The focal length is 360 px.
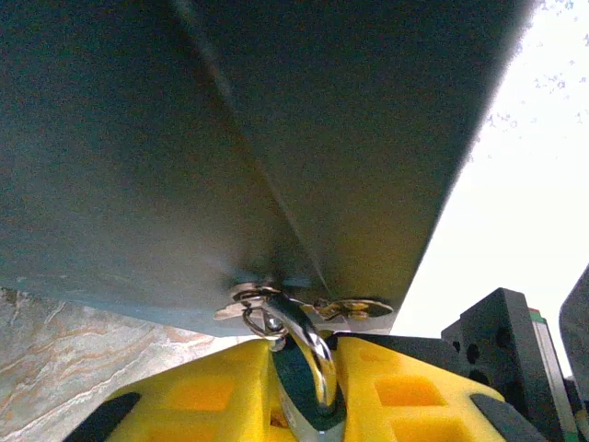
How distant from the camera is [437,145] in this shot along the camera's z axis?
4.5 centimetres

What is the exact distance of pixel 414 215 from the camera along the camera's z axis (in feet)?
0.197

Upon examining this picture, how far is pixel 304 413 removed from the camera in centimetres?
8.4

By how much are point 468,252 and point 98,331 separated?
0.645m

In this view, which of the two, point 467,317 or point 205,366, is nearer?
point 205,366

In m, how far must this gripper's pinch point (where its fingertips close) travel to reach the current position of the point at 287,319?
0.015

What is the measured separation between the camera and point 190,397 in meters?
0.069

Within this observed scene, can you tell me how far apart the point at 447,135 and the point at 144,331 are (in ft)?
0.418

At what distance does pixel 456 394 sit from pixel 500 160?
2.121 ft

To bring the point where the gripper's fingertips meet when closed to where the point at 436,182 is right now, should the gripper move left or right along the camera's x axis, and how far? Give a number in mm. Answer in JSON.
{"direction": "right", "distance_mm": 18}

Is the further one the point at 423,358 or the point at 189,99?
the point at 423,358

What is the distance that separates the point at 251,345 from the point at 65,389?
0.058 meters

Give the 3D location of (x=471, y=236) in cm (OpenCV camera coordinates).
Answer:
(30.6, 2.6, 63.7)

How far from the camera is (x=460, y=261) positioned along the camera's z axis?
2.119 ft

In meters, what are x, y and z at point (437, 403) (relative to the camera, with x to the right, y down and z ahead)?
(0.024, 0.032, 0.063)

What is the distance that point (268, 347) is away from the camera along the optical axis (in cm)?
8.3

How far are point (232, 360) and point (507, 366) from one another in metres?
0.083

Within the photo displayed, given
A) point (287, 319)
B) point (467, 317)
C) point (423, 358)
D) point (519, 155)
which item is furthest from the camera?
point (519, 155)

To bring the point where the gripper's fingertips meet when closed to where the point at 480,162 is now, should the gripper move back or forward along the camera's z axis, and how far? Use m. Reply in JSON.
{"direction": "forward", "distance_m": 0.524}

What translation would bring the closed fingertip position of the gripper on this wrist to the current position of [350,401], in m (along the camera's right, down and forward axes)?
(0.008, -0.004, -0.031)

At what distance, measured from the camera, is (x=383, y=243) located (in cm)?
7.0

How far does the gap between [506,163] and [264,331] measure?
640 mm

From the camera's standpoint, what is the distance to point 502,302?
0.115 m

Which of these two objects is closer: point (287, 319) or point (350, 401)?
point (350, 401)

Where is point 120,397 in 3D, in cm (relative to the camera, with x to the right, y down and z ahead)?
(-3.1, 3.0, 6.2)

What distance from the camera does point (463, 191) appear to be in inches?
24.76

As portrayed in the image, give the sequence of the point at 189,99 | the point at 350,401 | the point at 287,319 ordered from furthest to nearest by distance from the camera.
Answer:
the point at 287,319
the point at 350,401
the point at 189,99
